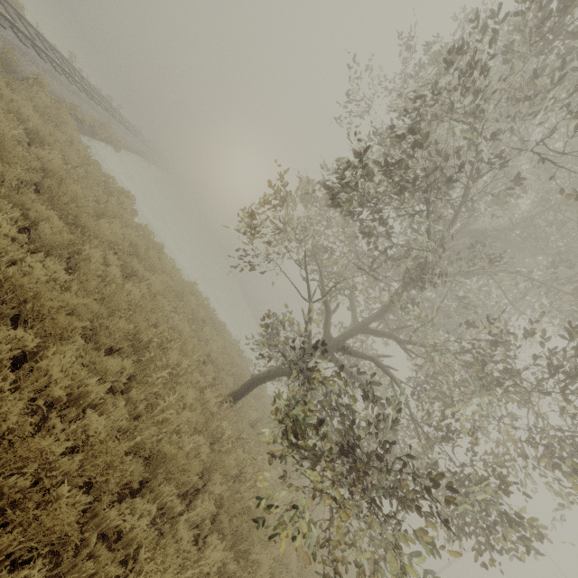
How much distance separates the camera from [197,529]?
5.02m

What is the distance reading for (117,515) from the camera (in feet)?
12.1

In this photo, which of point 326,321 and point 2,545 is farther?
point 326,321

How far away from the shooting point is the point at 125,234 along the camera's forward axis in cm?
986

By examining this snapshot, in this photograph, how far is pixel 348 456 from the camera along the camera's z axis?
16.0 feet

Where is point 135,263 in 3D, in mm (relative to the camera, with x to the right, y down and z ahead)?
(-4662, -779, 8750)

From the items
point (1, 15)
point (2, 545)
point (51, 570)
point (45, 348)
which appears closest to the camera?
point (2, 545)

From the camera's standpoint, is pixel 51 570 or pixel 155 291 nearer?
pixel 51 570

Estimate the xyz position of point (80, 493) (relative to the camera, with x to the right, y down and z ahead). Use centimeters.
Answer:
(-237, 233, 329)

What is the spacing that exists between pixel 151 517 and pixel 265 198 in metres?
5.57

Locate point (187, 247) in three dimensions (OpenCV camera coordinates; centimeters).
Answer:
(-960, -397, 2731)

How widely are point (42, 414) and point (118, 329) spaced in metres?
2.02

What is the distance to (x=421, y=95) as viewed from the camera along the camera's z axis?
186 inches

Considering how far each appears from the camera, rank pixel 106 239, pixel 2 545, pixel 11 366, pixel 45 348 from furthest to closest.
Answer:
pixel 106 239, pixel 45 348, pixel 11 366, pixel 2 545

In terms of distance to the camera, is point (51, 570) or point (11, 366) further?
point (11, 366)

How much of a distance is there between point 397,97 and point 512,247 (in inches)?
333

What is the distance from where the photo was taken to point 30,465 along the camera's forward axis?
2.86 meters

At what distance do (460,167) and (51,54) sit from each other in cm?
1877

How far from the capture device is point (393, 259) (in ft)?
23.5

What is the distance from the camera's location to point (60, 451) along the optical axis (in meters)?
3.13

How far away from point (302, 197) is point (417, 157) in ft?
16.8

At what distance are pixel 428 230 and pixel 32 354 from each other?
24.8 ft
